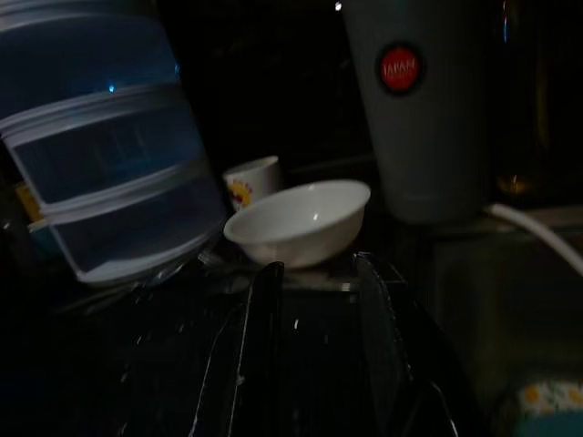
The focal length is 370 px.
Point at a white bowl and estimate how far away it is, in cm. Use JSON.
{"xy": [290, 236], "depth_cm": 33.4}
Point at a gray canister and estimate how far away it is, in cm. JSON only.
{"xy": [417, 49], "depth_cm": 32.4}
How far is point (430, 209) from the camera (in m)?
0.376
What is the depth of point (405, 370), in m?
0.064
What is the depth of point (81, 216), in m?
0.442
